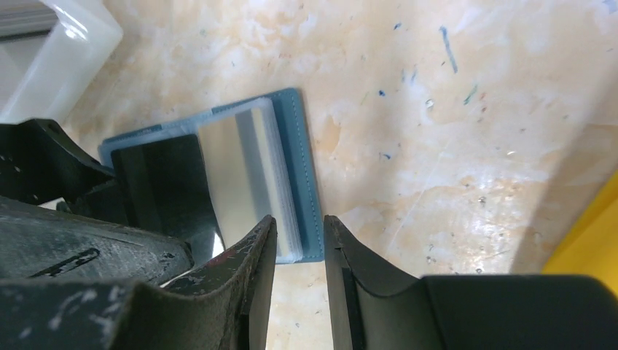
### What's the range from the camera to the point at (38,260) (cm)?
11.6cm.

### Report the depth value at the point at (552,247). [cm]
15.2cm.

### Give me the range from the camera to the point at (173,52). [cm]
21.2cm.

